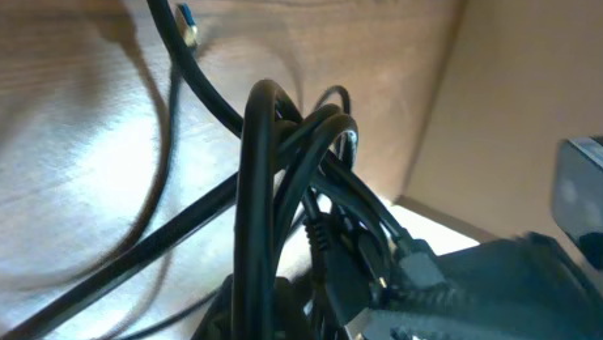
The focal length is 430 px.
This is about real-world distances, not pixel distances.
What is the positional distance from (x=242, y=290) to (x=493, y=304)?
0.148 m

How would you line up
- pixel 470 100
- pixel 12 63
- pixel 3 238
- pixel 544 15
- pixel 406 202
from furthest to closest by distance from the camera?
pixel 406 202 > pixel 470 100 > pixel 544 15 > pixel 3 238 > pixel 12 63

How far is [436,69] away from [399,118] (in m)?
0.153

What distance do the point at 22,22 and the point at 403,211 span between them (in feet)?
2.678

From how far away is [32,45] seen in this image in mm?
142

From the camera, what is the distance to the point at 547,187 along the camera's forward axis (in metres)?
0.739

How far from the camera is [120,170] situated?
0.664ft

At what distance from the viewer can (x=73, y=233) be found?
0.630ft

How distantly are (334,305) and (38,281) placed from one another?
0.132 metres

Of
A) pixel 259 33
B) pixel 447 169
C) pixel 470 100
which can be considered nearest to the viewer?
pixel 259 33

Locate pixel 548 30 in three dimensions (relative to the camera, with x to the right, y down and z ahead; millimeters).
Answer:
(372, -212, 661)

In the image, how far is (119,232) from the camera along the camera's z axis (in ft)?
0.715

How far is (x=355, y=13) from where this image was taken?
0.370 m

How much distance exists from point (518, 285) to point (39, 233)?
0.687ft

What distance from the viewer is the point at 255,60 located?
0.267 meters

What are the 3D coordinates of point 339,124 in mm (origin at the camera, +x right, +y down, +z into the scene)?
(11, -14, 129)

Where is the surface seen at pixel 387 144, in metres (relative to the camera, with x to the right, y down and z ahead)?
(0.124, -0.038, 0.631)

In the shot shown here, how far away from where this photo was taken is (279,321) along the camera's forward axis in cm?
7.3

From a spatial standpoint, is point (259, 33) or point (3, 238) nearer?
point (3, 238)

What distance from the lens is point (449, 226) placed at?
0.859 meters

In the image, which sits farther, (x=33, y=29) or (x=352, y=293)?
(x=352, y=293)

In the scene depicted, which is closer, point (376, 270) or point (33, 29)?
point (33, 29)

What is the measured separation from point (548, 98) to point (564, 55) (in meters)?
0.068
